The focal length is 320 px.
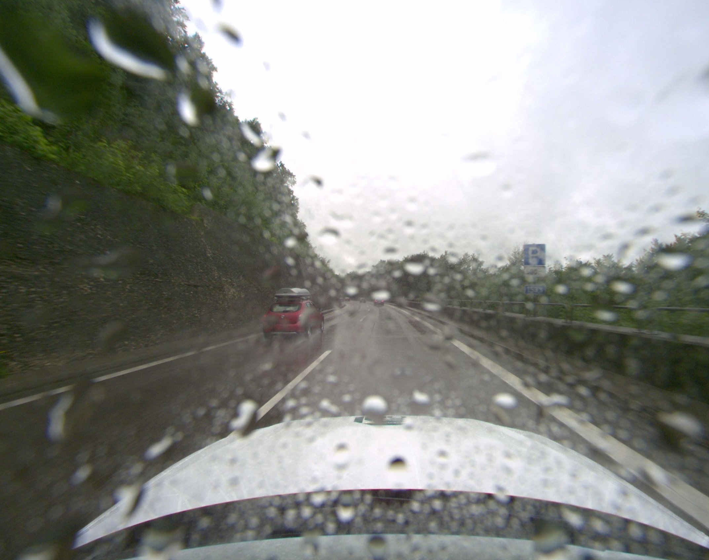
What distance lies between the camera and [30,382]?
659 centimetres

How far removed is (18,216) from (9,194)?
0.53 metres

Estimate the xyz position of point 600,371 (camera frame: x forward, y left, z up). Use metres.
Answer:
(5.10, -4.20, -1.53)

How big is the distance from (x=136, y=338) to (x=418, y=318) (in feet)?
54.2

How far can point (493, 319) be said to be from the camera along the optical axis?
8.86m

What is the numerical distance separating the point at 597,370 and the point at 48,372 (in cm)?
1059

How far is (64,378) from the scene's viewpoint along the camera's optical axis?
6678 mm

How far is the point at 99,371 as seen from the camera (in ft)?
24.5

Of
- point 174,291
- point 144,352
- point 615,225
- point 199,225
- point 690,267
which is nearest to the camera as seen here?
point 615,225

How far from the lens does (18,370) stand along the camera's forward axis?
665 centimetres

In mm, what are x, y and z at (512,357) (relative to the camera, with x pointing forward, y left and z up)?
(7368, -3835, -1832)

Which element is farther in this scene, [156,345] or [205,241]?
[205,241]

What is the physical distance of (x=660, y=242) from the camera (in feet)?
109

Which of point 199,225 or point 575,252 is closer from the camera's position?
point 575,252

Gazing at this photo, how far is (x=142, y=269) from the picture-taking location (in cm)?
1099

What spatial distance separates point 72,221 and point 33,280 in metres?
2.21

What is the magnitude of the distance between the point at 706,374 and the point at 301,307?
9514mm

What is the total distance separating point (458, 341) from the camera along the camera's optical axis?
1020 centimetres

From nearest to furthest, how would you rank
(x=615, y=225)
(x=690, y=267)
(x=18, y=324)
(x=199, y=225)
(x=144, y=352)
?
(x=18, y=324)
(x=615, y=225)
(x=144, y=352)
(x=199, y=225)
(x=690, y=267)

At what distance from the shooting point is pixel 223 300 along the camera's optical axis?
15.3m

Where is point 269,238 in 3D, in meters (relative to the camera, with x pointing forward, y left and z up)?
(28.87, 7.31, 3.50)

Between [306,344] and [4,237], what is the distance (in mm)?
7277
